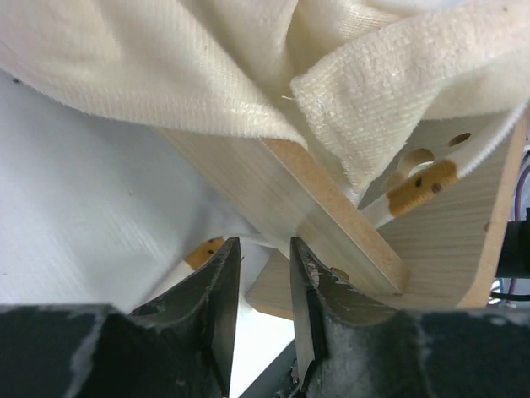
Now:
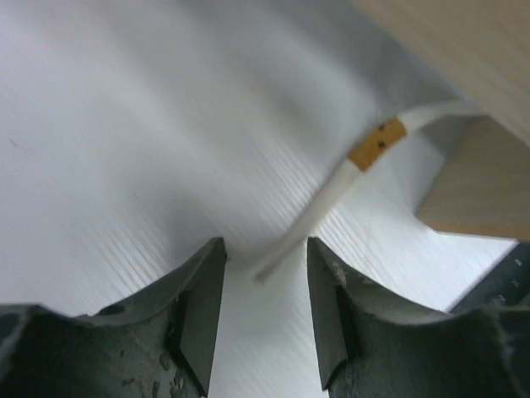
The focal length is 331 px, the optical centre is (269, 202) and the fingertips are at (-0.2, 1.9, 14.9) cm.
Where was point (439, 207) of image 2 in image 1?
[259, 294]
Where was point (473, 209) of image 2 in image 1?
[276, 299]
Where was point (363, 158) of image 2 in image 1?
[195, 260]
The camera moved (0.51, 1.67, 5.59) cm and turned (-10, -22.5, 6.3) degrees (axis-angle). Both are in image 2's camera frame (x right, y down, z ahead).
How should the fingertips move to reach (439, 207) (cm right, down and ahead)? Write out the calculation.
In image 1: (259, 294)
Lens distortion: small
Without the rotation = (259, 294) rotated by (10, 22.5, -6.3) degrees = (400, 231)
Disparity in x = 400 - 439 = -39 px
Pixels from centre = 400 - 269 = 131 px
Depth = (focal length · move right - pixels from centre · move ahead) / disparity = (331 · 0.51 - 131 · 5.59) / (-39) = (168.81 - 732.29) / (-39) = -563.48 / (-39) = 14.4 cm
Right of the camera = (x - centre x) · depth / focal length = (439 - 269) · 14.4 / 331 = 7.4 cm
Down from the camera = (y - centre y) · depth / focal length = (207 - 202) · 14.4 / 331 = 0.2 cm
From the fingertips = (right, down, depth) - fingertips = (7.4, 0.2, 14.4) - (-0.2, 1.9, 14.9) = (7.6, -1.7, -0.5) cm
Between the fingers? no
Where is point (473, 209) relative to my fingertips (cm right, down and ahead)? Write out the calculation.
In image 1: (276, 299)
Lens distortion: small
Without the rotation = (276, 299) rotated by (10, 22.5, -6.3) degrees = (420, 235)
Disparity in x = 420 - 473 = -53 px
Pixels from centre = 420 - 269 = 151 px
Depth = (focal length · move right - pixels from centre · move ahead) / disparity = (331 · 0.51 - 151 · 5.59) / (-53) = (168.81 - 844.09) / (-53) = -675.28 / (-53) = 12.7 cm
Right of the camera = (x - centre x) · depth / focal length = (473 - 269) · 12.7 / 331 = 7.8 cm
Down from the camera = (y - centre y) · depth / focal length = (209 - 202) · 12.7 / 331 = 0.3 cm
From the fingertips = (right, down, depth) - fingertips = (7.8, 0.3, 12.7) - (-0.2, 1.9, 14.9) = (8.0, -1.6, -2.2) cm
Between the fingers? no
